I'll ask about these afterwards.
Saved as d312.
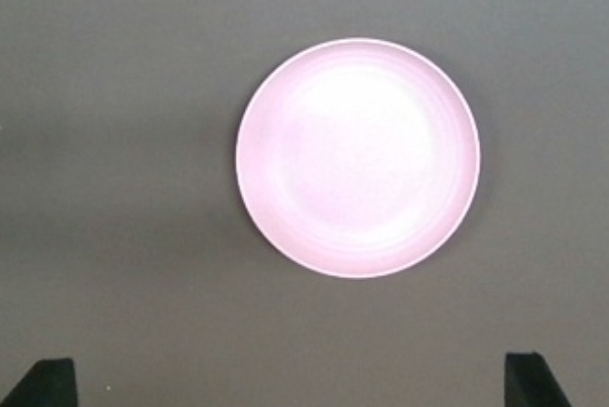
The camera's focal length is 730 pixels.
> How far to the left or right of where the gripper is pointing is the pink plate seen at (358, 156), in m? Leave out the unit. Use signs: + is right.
+0.030
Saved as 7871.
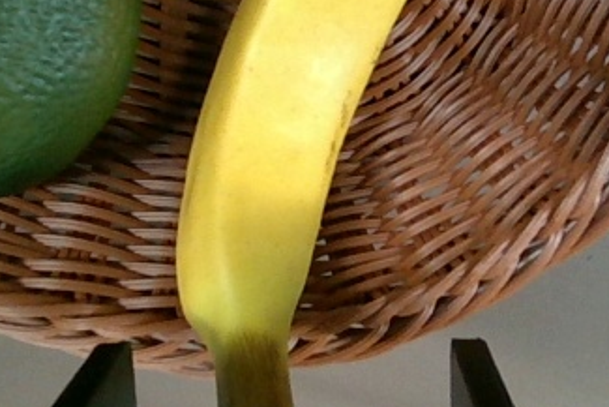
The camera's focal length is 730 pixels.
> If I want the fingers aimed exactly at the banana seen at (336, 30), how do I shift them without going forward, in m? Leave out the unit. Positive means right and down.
+0.010, -0.076
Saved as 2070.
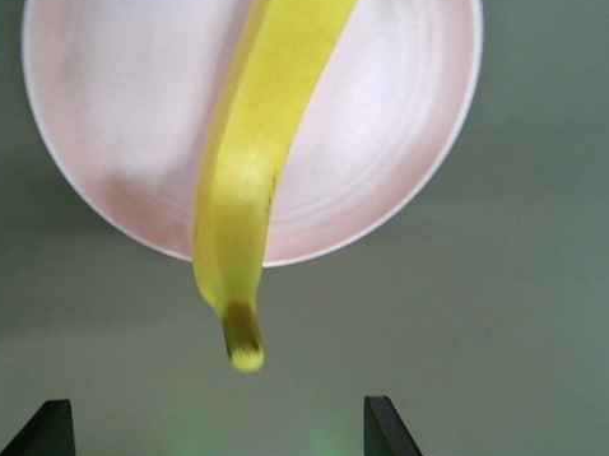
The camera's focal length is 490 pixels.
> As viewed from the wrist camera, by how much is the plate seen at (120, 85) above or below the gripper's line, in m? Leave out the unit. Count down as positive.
-0.117
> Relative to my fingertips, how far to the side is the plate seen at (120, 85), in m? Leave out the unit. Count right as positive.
-0.050
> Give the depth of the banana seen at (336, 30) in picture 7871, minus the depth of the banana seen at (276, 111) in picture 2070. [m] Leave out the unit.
-0.052
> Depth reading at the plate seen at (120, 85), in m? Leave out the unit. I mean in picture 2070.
0.230
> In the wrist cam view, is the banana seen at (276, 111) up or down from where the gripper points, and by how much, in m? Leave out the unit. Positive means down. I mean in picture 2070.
-0.103
